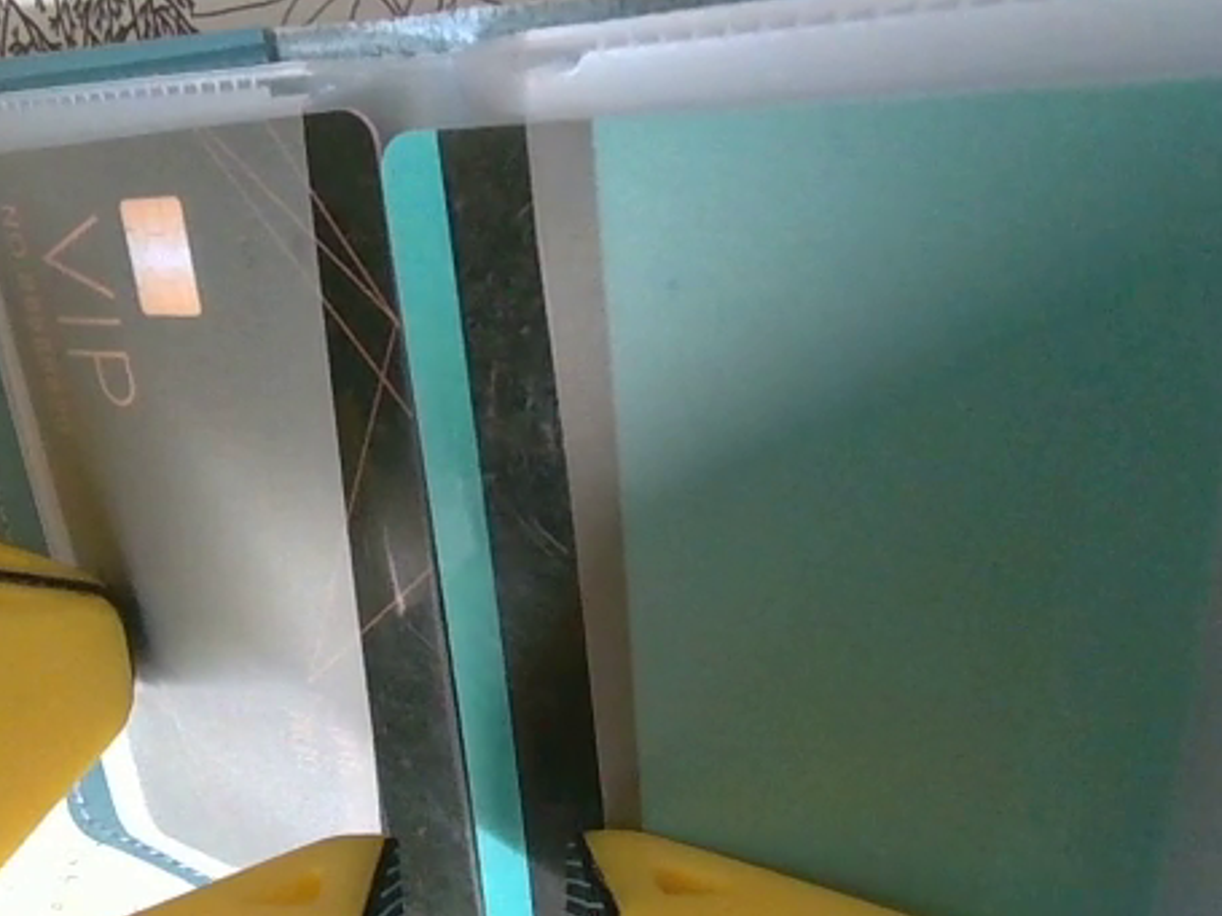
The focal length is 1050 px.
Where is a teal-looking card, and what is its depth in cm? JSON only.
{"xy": [825, 412], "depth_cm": 6.7}
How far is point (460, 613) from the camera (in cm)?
9.1
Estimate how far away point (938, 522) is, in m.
0.066
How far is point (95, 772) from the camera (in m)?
0.145
